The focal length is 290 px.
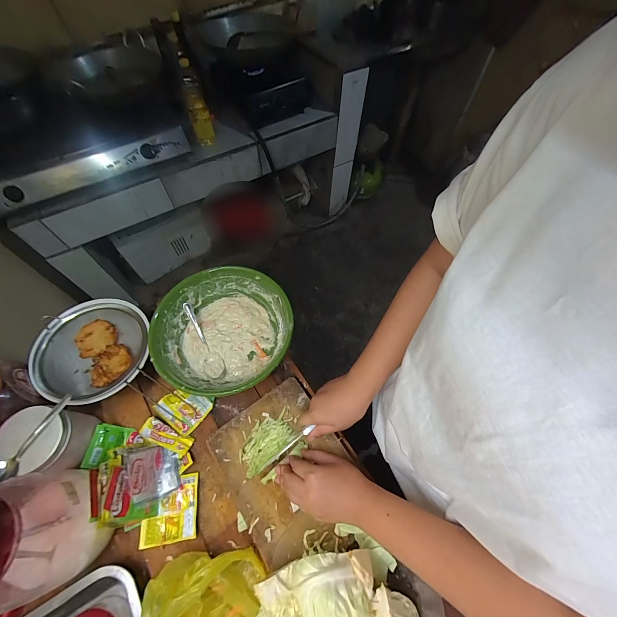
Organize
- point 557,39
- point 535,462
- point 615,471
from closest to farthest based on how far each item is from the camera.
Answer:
point 615,471
point 535,462
point 557,39

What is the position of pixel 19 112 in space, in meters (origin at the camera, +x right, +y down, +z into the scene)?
(-0.839, -0.568, 0.835)

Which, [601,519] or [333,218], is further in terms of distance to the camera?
[333,218]

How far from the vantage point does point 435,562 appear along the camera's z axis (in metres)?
0.28

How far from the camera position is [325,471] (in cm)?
38.2

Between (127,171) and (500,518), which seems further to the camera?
(127,171)

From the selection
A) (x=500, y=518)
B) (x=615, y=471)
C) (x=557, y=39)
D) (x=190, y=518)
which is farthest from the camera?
(x=557, y=39)

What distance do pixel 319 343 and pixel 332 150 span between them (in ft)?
3.09

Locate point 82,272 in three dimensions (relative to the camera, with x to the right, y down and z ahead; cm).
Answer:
(-88.5, -13.9, 112.5)

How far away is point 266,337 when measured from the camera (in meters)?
0.57

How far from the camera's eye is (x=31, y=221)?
0.90 metres

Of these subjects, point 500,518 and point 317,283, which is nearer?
point 500,518

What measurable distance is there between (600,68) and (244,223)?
1589mm

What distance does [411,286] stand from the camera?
0.39 metres

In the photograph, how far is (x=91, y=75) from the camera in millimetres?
939

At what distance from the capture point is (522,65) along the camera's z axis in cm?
133.4

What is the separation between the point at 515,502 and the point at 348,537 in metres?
0.30

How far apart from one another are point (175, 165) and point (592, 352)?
1.20 metres

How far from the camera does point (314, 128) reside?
1252mm

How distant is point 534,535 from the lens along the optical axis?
0.596 ft

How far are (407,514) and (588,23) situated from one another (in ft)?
6.30

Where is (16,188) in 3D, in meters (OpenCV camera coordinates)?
(-0.861, -0.354, 0.849)

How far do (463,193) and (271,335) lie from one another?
407mm
